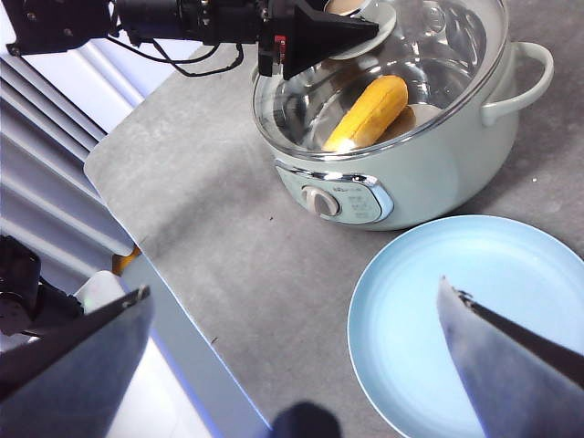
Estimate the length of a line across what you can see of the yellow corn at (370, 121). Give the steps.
Actual size ≈ 4.4 cm
Edges: (353, 106), (383, 133)
Apparent size = √((383 - 353)² + (133 - 106)²) = 40 px
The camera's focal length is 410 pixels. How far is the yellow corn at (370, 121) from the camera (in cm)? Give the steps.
Depth = focal length · actual size / apparent size = 410 · 4.4 / 40 = 45.1 cm
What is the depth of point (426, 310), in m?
0.370
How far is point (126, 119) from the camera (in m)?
0.820
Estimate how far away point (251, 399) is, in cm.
39.9
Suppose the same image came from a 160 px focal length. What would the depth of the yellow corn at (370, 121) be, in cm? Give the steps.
Depth = focal length · actual size / apparent size = 160 · 4.4 / 40 = 17.6 cm
